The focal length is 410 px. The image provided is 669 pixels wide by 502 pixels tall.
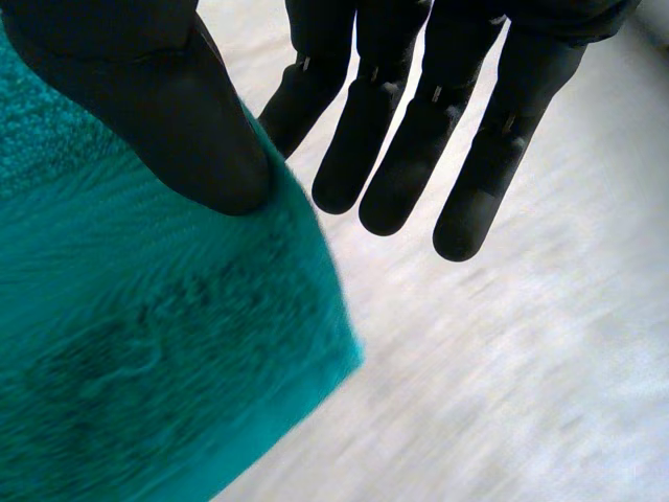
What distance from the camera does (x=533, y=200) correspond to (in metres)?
0.566

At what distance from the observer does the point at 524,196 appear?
1.863ft
